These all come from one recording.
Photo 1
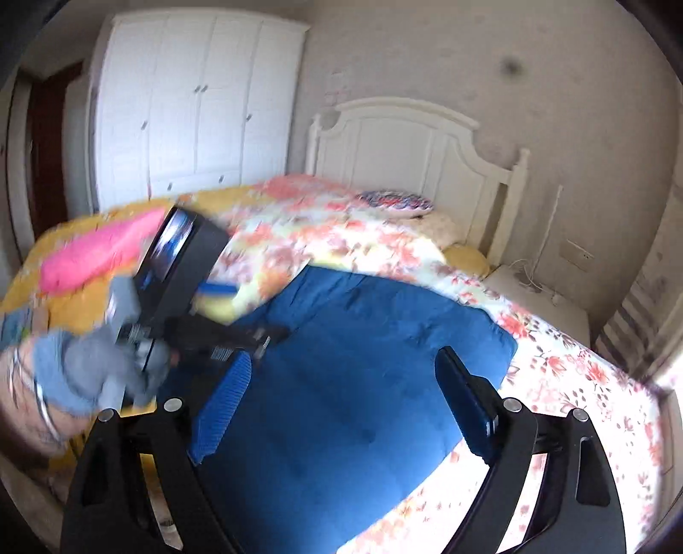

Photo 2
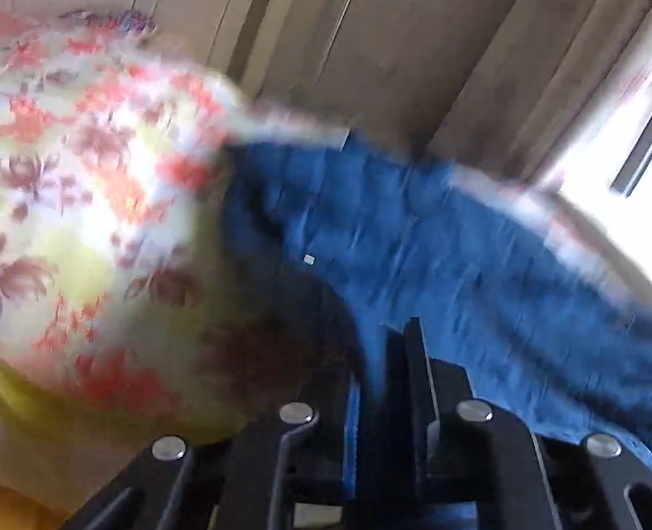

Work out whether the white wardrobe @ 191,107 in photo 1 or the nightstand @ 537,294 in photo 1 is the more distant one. The white wardrobe
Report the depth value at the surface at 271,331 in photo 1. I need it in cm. 23.8 centimeters
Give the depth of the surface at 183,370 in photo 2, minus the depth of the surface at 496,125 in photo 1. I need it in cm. -65.7 centimeters
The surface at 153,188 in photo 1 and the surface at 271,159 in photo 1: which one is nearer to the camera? The surface at 153,188 in photo 1
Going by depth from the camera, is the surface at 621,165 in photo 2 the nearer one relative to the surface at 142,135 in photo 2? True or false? False
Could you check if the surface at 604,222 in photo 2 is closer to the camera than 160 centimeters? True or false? True
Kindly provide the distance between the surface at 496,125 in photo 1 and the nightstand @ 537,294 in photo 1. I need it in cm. 79.7 centimeters
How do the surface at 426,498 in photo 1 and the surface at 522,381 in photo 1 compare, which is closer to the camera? The surface at 426,498 in photo 1
